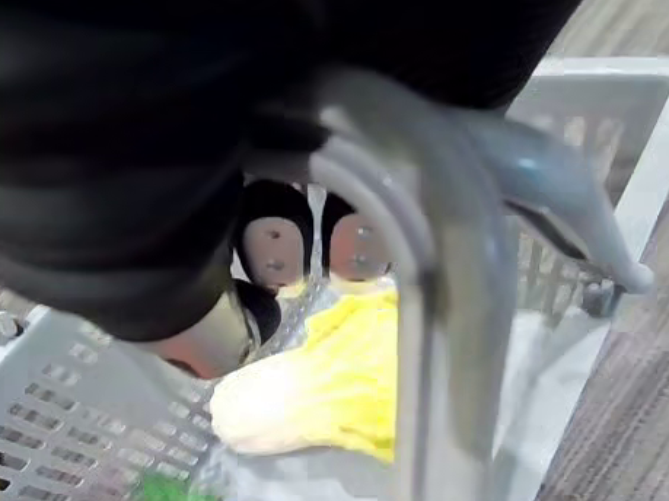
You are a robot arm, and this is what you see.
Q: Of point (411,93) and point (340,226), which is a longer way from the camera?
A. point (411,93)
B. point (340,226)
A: B
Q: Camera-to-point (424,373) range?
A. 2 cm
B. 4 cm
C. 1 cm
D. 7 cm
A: D
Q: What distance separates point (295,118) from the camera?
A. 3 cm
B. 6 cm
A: B
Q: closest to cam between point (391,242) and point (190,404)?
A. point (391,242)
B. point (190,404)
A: A
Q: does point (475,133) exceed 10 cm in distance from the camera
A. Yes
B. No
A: B
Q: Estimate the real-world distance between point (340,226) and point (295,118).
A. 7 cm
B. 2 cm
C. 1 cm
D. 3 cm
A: D
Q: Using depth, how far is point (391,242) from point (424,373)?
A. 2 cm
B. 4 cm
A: A
